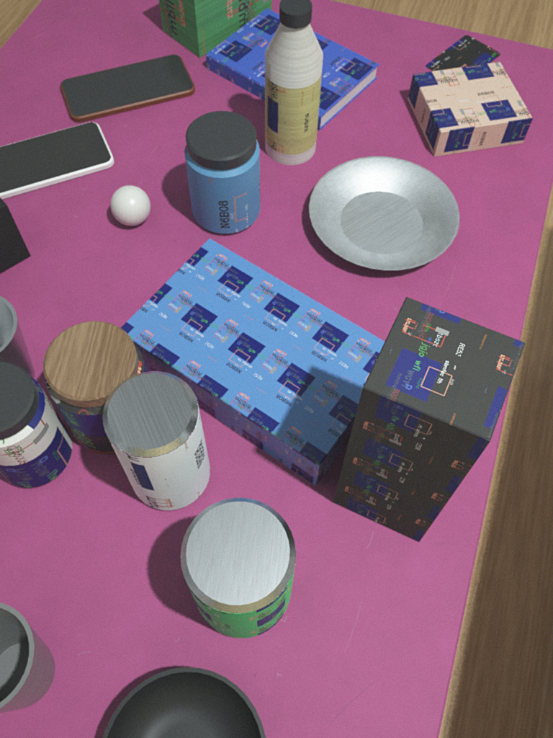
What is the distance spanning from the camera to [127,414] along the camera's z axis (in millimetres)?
472

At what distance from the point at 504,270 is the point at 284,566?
15.98 inches

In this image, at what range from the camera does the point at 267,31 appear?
0.842 metres

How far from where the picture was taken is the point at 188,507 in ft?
1.857

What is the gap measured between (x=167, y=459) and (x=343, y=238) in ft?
1.083

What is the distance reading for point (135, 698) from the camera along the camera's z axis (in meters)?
0.473

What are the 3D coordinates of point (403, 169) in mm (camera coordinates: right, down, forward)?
(135, -212, 733)

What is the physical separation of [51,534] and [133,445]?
15.0 cm

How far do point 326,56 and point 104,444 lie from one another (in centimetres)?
54.2

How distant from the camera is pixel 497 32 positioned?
190.6 centimetres

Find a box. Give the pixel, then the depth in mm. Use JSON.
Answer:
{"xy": [258, 356], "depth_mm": 582}

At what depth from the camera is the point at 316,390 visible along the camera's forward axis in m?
0.566

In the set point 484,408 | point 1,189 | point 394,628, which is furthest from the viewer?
point 1,189

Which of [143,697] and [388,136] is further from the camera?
[388,136]

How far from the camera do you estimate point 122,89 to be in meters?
0.803

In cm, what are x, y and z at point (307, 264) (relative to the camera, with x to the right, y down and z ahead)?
(3.1, -10.5, 69.1)

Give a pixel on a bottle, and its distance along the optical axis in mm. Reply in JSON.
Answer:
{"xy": [292, 86], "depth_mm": 669}

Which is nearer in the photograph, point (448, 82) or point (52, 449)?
point (52, 449)

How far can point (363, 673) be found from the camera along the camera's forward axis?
19.92 inches
